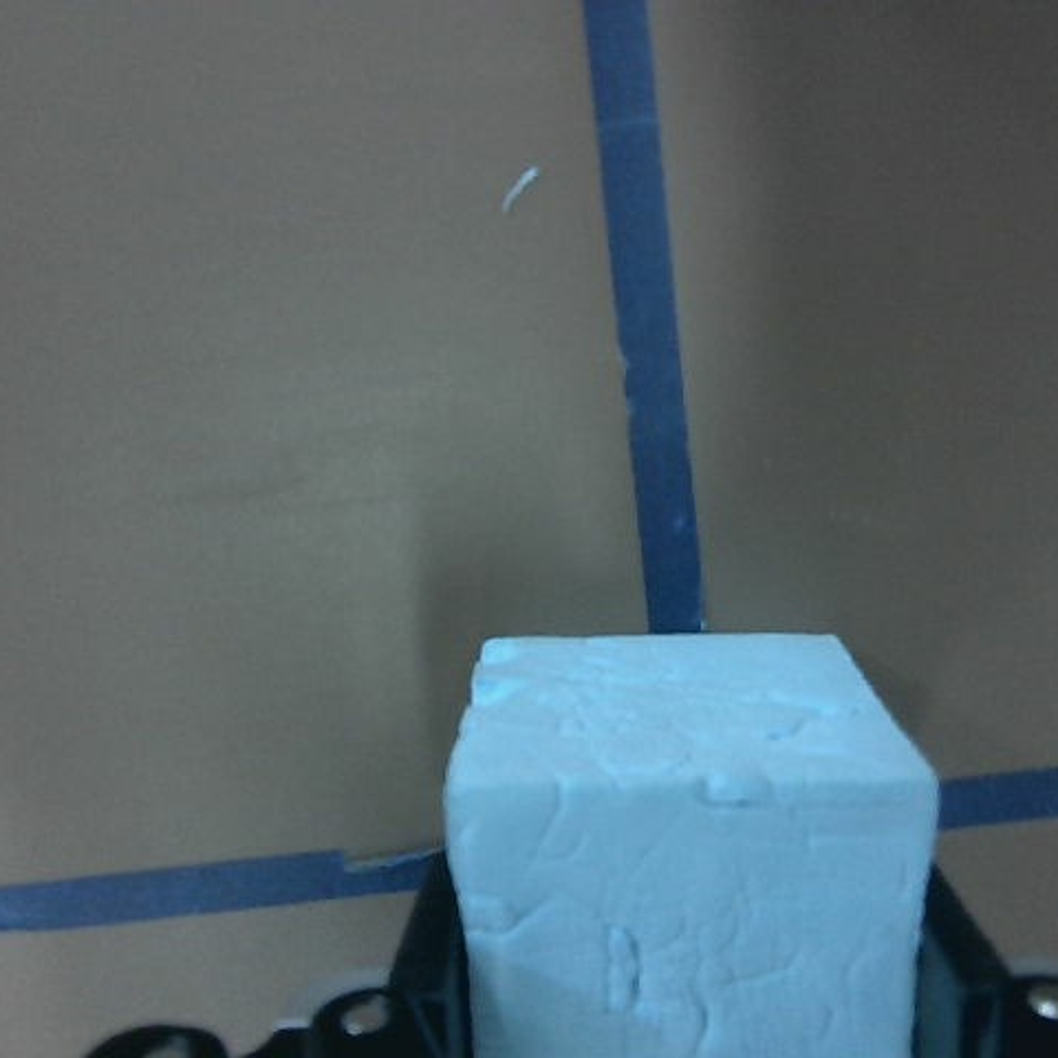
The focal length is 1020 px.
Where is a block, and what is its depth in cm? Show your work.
Location: (691, 821)
Endpoints: (448, 846), (931, 846)
Size in pixels = 931 - 448 = 483 px
Actual size: about 6.4 cm
Depth = focal length * actual size / size in pixels = 1020 * 6.4 / 483 = 13.5 cm
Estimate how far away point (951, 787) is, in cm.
19.7
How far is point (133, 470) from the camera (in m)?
0.183
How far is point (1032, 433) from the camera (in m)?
0.183
